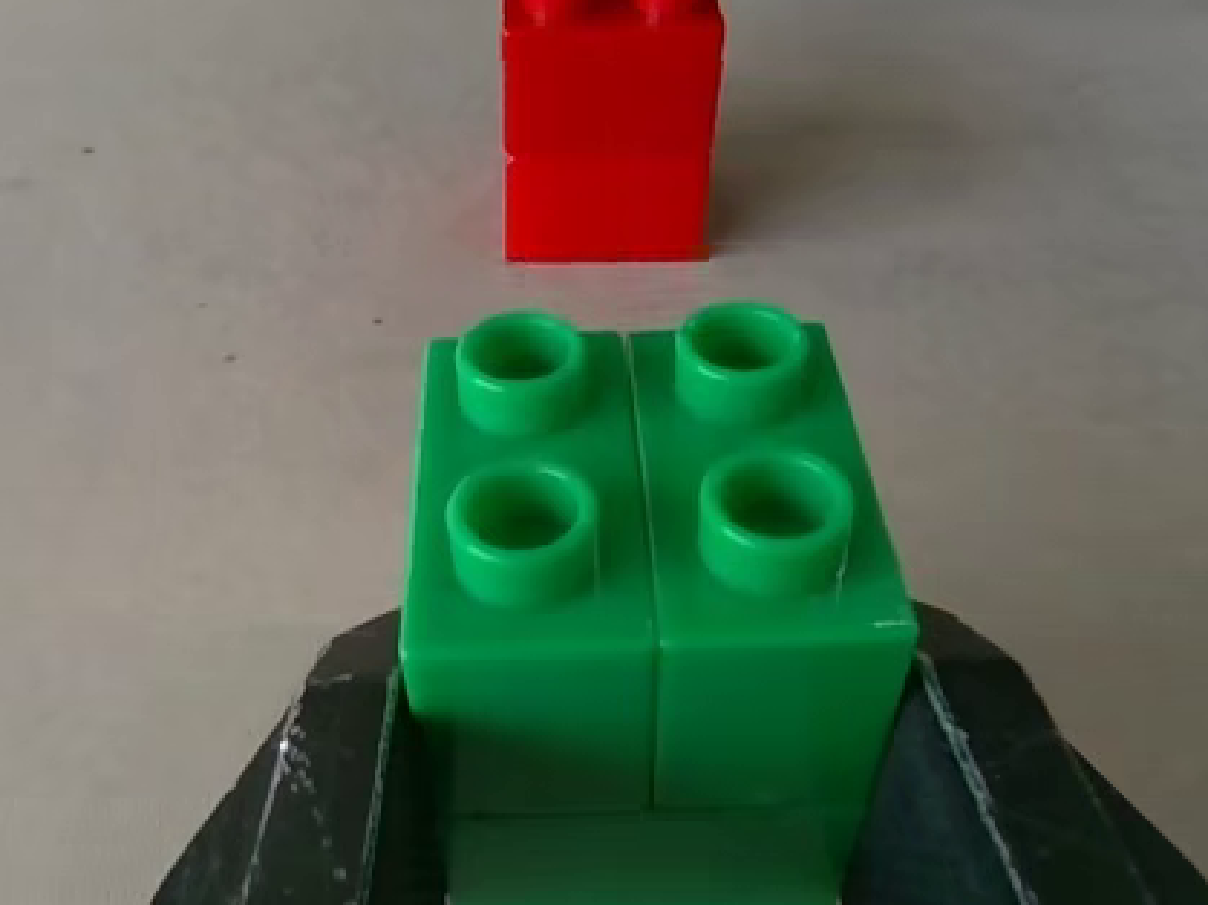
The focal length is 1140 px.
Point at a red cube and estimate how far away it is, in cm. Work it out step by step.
Pixel: (606, 87)
Edges: (503, 90), (719, 90)
Span in pixels = 719 − 503 = 216 px
Physical span ≈ 3.2 cm
Distance = focal length × physical span ÷ span in pixels = 1140 × 3.2 ÷ 216 = 16.9 cm
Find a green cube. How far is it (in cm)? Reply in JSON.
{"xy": [644, 586], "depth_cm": 7.4}
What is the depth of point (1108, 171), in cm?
19.8
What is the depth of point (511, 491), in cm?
7.8
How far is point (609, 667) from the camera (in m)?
0.073
